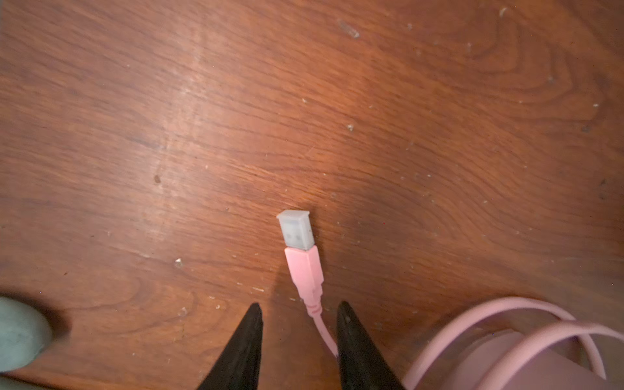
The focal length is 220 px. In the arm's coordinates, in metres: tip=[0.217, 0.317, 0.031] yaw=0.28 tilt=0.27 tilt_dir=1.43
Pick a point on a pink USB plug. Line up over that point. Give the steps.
Pink USB plug: at (302, 251)
Where the gripper would land: (292, 285)
Error right in the image ≈ 0.005 m
Error up in the image ≈ 0.019 m
Image right, in the arm's axes = (cos(yaw), sin(yaw)) = (cos(0.28), sin(0.28)) = (0.961, 0.276)
Image up, in the arm's axes = (-sin(yaw), cos(yaw)) = (-0.276, 0.961)
Move = error right × image right + error up × image up = 0.005 × (0.961, 0.276) + 0.019 × (-0.276, 0.961) = (0.000, 0.020) m
New position = tip + move = (0.217, 0.317) + (0.000, 0.020) = (0.217, 0.337) m
Length of the move = √(0.000² + 0.020²) = 0.02000 m
Lined up already (within 0.02 m)? 0.02000 ≥ 0.02, so no
